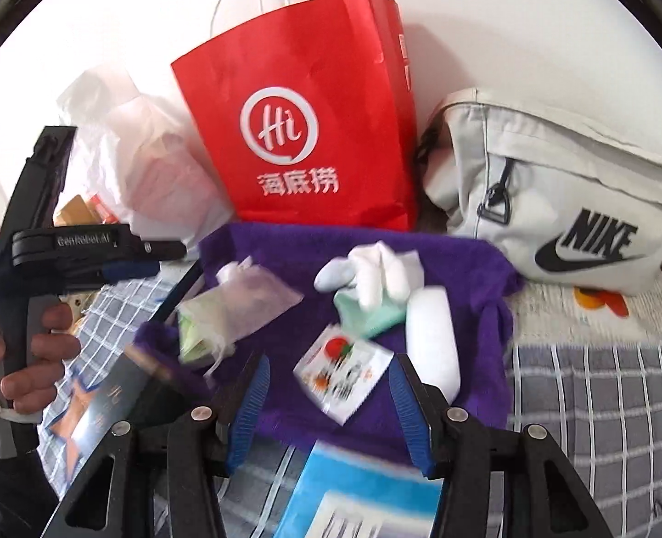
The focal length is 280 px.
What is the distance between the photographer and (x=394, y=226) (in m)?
0.293

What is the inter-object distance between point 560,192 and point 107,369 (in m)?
0.542

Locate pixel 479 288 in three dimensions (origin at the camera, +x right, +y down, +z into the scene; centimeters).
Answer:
(12.8, 1.5, 22.1)

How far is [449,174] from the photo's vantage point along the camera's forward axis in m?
0.255

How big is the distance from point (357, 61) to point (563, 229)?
0.746ft

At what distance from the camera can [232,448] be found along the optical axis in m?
0.060

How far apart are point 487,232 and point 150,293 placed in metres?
0.441

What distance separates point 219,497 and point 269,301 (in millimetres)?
189

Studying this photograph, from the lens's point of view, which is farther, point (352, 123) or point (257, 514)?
point (352, 123)

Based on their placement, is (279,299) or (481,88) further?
(279,299)

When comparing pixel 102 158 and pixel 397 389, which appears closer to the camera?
pixel 397 389

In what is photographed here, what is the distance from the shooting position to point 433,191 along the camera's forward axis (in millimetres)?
270

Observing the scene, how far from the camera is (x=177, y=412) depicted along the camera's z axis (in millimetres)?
193

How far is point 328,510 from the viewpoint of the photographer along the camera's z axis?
4.04 inches

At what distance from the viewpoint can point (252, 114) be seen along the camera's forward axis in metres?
0.247

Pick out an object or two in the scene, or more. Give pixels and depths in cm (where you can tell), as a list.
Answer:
- pale grey fabric pouch (567, 204)
- glossy red paper bag (305, 126): 24.2 cm

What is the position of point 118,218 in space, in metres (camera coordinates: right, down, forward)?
(-0.287, -0.074, 0.300)

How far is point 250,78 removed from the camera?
0.218 metres
